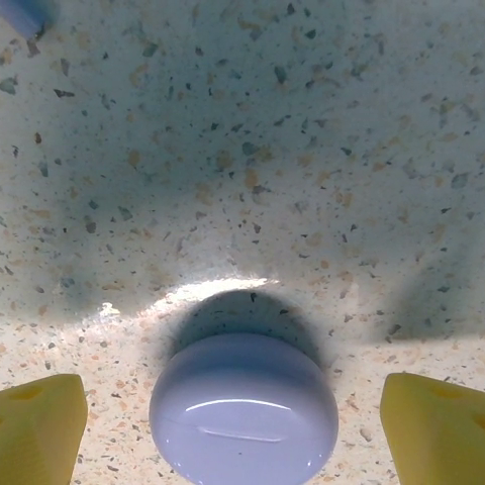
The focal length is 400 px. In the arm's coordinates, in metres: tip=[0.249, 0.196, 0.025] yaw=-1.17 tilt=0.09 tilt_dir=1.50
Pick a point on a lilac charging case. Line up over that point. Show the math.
Lilac charging case: pixel (244, 409)
Spot straight below the gripper: (232, 393)
Offset right in the picture ≈ 0.004 m
Offset up in the picture ≈ 0.001 m
Picture right, in the arm's axes = (cos(yaw), sin(yaw)) = (cos(-1.17), sin(-1.17)) = (0.390, -0.921)
Picture up, in the arm's axes = (-sin(yaw), cos(yaw)) = (0.921, 0.390)
Move = offset right * picture right + offset up * picture up = 0.004 * (0.390, -0.921) + 0.001 * (0.921, 0.390) = (0.002, -0.003) m
Goal = tip + move = (0.249, 0.196) + (0.002, -0.003) = (0.251, 0.193) m
Length of the move = sqrt(0.002^2 + (-0.003)^2) = 0.004 m
Already lined up (within 0.02 m)? 0.004 < 0.02, so yes
